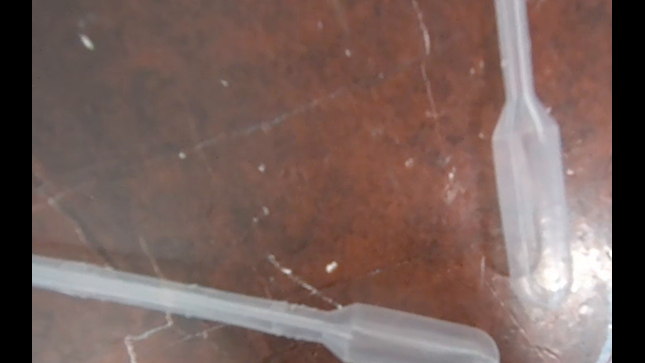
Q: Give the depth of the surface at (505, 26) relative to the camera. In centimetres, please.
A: 7.1 centimetres.
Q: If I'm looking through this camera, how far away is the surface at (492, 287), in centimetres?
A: 7.8 centimetres.
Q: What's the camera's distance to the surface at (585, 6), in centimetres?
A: 6.8 centimetres.
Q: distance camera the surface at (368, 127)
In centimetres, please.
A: 7.8 centimetres.
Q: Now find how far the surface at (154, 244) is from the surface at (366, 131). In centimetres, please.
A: 4.7 centimetres.
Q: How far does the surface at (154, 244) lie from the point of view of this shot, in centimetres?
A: 8.9 centimetres.
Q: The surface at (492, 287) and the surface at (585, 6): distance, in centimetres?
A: 5.2 centimetres.
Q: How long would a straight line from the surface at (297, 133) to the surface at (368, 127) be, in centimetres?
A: 1.3 centimetres.
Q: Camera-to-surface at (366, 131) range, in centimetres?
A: 7.8 centimetres.
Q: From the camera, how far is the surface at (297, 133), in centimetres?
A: 8.0 centimetres.
